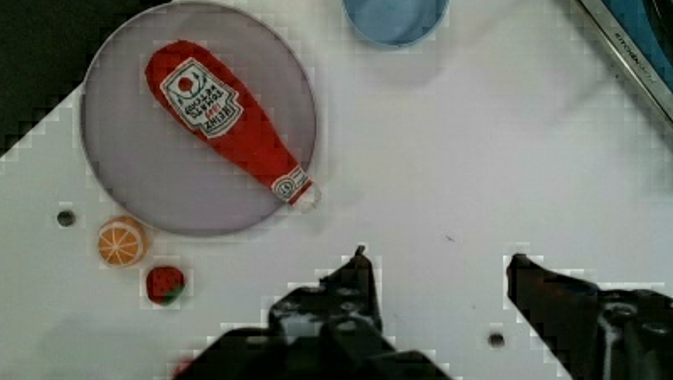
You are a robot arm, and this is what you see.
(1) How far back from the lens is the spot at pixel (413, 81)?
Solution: approximately 56.2 cm
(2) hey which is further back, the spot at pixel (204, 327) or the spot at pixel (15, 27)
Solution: the spot at pixel (15, 27)
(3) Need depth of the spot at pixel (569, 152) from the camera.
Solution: approximately 56.1 cm
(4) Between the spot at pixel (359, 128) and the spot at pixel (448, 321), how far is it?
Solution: approximately 23.0 cm
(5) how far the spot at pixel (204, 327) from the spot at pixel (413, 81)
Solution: approximately 35.1 cm
